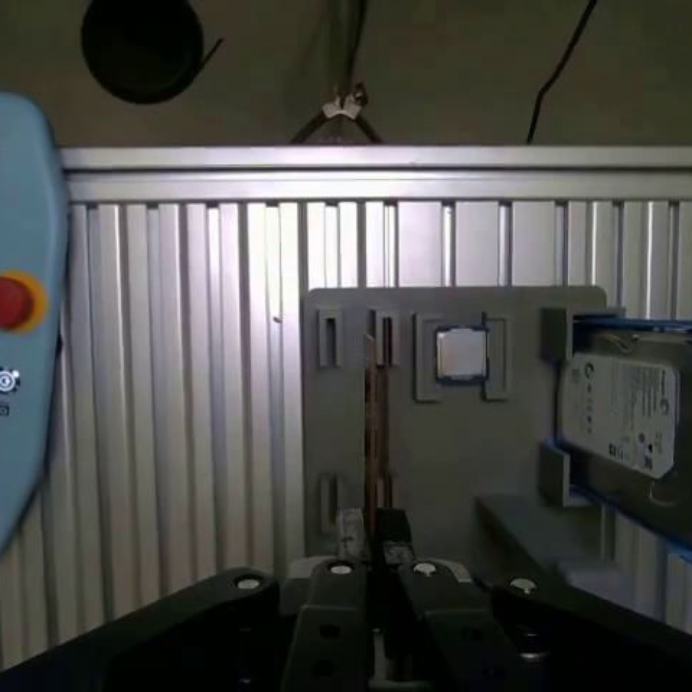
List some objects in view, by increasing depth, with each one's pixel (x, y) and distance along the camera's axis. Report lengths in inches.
1. silver CPU chip: [460, 352]; 14.7 in
2. black round object: [139, 51]; 43.9 in

